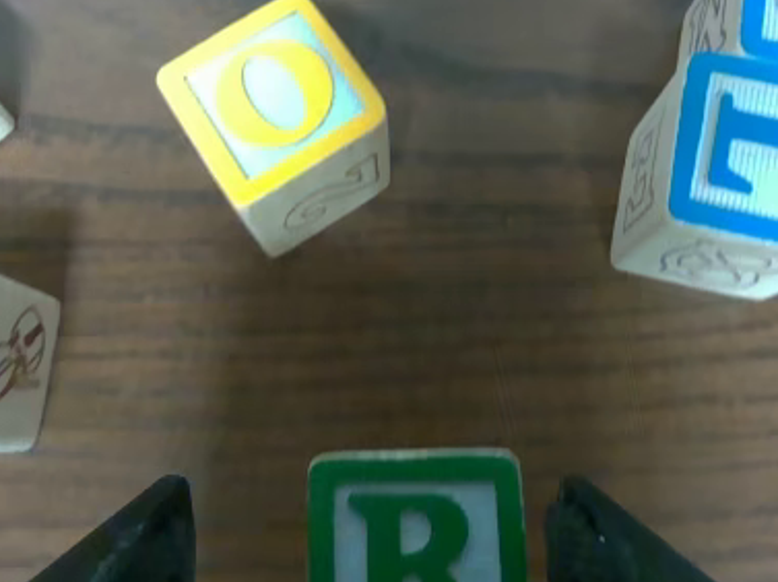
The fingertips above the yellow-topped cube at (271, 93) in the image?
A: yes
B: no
B
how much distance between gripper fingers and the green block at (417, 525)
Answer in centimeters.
0.9 cm.
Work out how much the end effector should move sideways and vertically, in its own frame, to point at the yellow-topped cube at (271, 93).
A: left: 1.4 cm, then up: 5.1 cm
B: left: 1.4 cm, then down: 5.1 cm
A
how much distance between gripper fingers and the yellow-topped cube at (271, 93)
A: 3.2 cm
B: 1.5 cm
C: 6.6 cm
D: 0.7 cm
C
